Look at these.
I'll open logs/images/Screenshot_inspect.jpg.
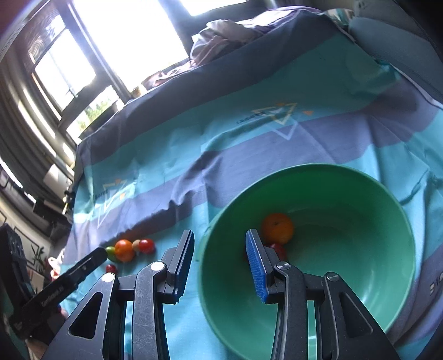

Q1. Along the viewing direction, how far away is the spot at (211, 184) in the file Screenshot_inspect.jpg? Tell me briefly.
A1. About 319 millimetres.

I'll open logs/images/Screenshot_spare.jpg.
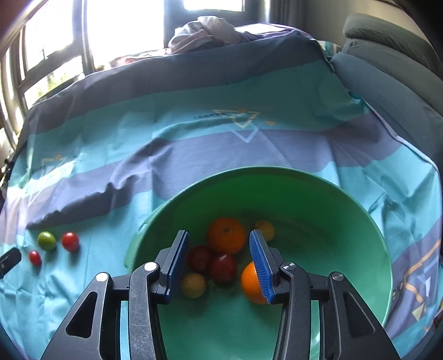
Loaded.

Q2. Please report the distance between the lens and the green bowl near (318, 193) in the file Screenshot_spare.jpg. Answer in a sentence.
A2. It's about 159 millimetres away.

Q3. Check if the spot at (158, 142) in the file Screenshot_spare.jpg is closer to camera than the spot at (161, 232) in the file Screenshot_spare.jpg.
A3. no

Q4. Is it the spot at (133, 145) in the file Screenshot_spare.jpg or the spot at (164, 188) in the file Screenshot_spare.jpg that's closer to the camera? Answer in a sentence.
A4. It looks like the spot at (164, 188) in the file Screenshot_spare.jpg is nearer.

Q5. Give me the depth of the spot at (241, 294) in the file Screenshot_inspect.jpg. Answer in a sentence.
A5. I'd estimate 163 millimetres.

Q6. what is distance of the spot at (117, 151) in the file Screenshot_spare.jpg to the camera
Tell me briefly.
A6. Looks like 338 millimetres.

